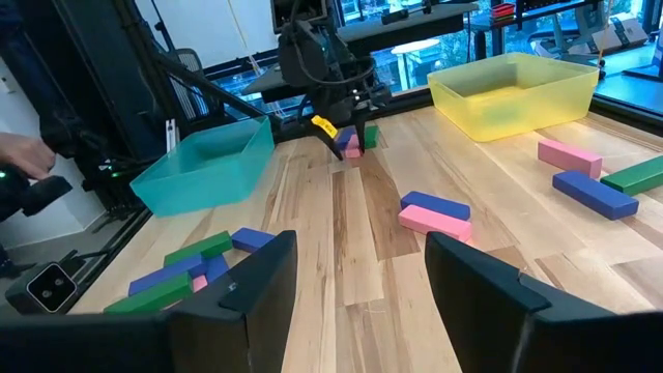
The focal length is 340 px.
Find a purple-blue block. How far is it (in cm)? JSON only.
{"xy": [192, 264], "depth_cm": 35.3}
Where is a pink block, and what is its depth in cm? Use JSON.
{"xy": [570, 159], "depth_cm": 37.6}
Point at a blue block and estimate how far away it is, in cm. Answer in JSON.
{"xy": [615, 205], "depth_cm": 30.0}
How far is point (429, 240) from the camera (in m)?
0.103
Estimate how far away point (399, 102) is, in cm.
74.7
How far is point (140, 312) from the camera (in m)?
0.313
